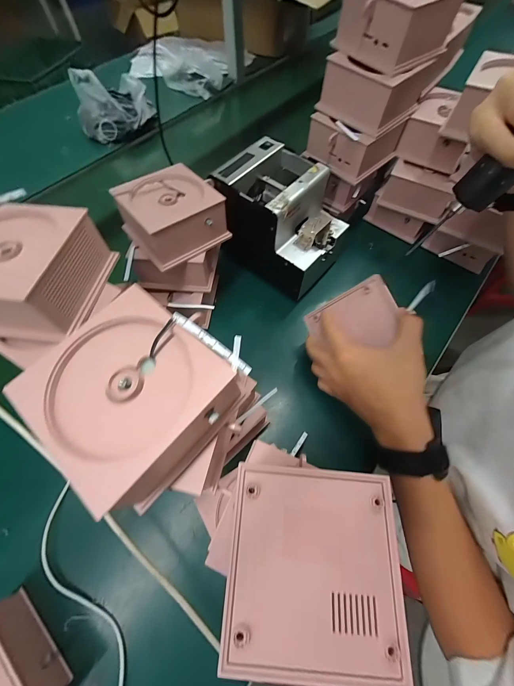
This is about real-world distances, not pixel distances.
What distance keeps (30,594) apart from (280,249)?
1.670 ft

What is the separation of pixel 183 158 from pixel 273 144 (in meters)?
0.560

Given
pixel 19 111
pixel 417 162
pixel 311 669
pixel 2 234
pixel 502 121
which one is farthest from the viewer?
pixel 19 111

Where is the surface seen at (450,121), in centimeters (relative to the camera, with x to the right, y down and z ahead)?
(25.8, -29.5, 36.5)

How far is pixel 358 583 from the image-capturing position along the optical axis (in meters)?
0.172

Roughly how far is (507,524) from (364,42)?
1.757 feet

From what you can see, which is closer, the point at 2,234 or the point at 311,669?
the point at 311,669

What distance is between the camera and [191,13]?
0.824m

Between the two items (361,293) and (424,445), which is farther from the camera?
(361,293)

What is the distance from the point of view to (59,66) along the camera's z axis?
5.112 feet

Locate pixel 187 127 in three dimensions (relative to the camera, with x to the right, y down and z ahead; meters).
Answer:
(-0.201, -0.618, 0.785)

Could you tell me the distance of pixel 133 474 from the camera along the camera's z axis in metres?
0.148

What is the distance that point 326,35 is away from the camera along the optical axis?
0.940m

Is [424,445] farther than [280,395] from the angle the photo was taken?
No

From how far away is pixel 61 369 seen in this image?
0.581 ft

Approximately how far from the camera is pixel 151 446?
0.505 ft

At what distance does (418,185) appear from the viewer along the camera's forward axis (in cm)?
42.7

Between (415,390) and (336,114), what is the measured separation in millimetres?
392

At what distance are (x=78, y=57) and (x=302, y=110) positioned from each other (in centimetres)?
187.8

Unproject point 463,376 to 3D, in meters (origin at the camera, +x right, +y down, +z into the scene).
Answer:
(0.282, 0.046, 0.373)

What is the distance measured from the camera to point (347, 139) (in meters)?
0.379

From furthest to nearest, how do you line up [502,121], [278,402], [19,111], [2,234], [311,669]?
[19,111]
[278,402]
[2,234]
[502,121]
[311,669]

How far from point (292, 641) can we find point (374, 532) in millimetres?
79
